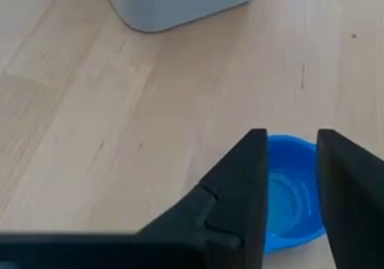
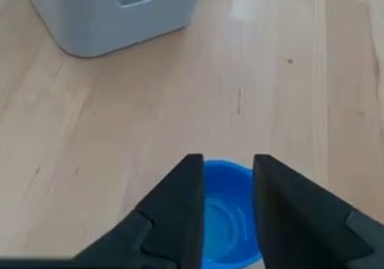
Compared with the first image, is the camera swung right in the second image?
yes
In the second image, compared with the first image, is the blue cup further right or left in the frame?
left
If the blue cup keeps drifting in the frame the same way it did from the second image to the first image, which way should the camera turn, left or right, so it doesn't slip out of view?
right
